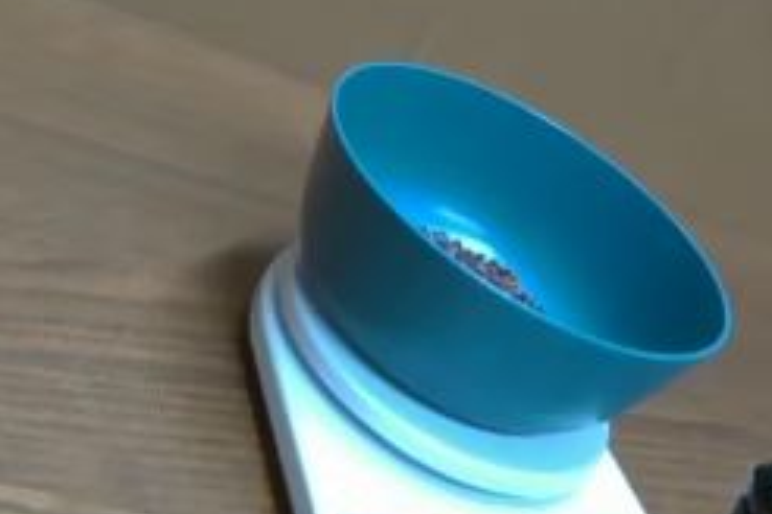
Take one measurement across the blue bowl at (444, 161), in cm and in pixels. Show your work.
Actual span ≈ 13.6 cm
Edge pixels: (316, 153), (673, 376)
Apparent span = √((673 - 316)² + (376 - 153)²) = 421 px
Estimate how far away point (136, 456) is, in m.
0.33
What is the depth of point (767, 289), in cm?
71.6
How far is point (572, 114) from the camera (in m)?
0.72
